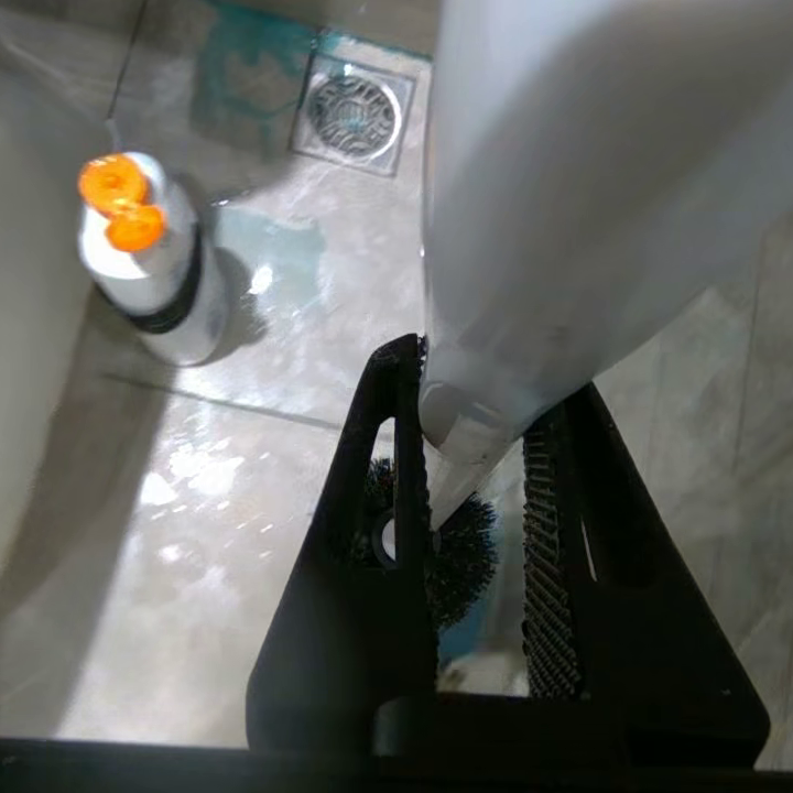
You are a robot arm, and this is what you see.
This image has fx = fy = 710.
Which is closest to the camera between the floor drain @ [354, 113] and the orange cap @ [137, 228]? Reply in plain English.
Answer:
When the floor drain @ [354, 113] and the orange cap @ [137, 228] are compared by distance to the camera, the closer is the orange cap.
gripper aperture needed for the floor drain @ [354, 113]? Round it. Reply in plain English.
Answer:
A grasp on the floor drain @ [354, 113] requires a jaw opening of about 10 cm.
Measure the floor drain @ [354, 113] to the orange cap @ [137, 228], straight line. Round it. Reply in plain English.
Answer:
The vector from the floor drain @ [354, 113] to the orange cap @ [137, 228] has a length of 37 cm.
